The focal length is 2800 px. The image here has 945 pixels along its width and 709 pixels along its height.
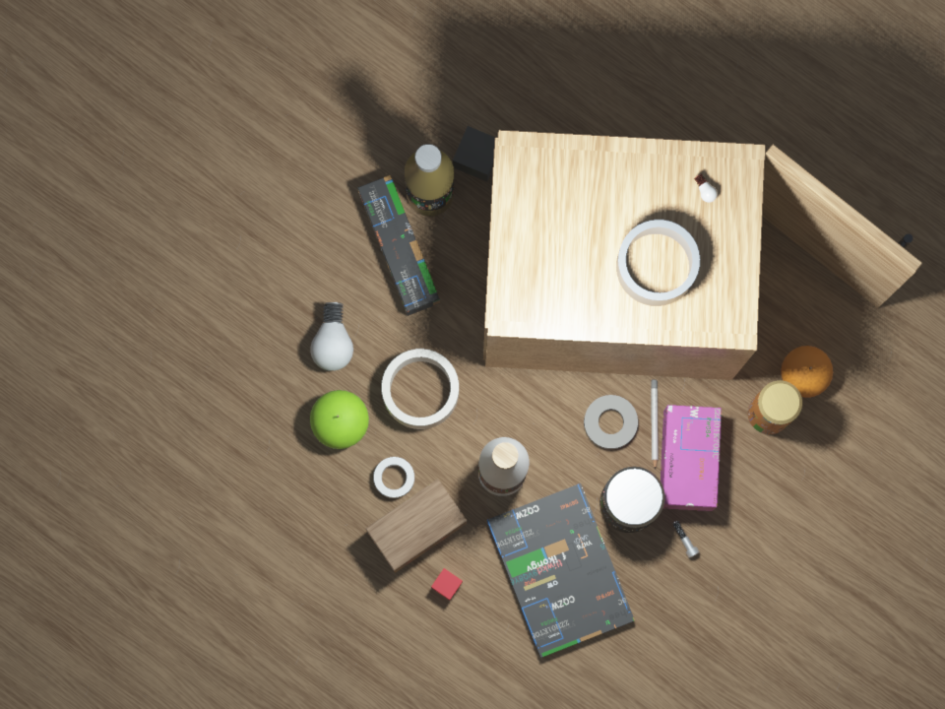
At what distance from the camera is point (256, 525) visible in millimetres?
3476

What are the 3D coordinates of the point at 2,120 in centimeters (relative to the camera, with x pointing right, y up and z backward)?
(-59.4, 29.6, -354.0)

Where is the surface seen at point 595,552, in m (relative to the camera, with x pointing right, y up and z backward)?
(0.151, -0.245, -3.458)

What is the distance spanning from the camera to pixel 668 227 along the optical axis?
10.429 ft

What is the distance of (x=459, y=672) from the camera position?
345.5 centimetres

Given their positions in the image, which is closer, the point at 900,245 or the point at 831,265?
the point at 900,245

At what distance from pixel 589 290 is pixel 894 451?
1.696ft

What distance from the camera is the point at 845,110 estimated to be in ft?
11.635

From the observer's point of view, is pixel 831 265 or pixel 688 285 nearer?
pixel 688 285

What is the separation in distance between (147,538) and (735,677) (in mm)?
749

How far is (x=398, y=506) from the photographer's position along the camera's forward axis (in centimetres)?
341.9

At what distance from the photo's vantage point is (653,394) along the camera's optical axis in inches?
137.48

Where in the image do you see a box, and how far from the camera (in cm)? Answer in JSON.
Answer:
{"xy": [399, 245], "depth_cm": 348.2}

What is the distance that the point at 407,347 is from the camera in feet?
11.501

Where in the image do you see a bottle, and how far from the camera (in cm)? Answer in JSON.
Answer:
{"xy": [429, 181], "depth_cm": 335.8}

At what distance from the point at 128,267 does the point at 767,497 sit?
85.0cm

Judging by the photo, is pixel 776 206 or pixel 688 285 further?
pixel 776 206

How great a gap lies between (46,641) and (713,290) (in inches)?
37.04

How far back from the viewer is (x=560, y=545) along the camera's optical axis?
3.459 meters
